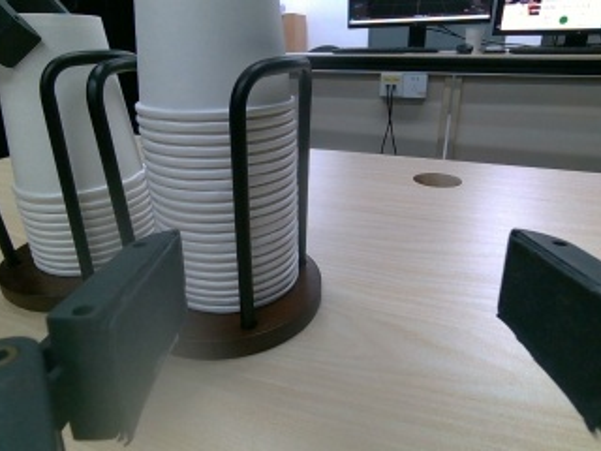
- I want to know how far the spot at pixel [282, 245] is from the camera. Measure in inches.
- 8.2in
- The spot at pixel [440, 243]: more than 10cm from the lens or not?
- Yes
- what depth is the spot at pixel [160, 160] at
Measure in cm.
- 17.9cm
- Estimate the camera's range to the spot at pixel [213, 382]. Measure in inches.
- 7.0in
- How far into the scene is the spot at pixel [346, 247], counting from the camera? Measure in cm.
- 29.2cm
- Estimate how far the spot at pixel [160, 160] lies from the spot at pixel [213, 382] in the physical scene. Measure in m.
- 0.099m
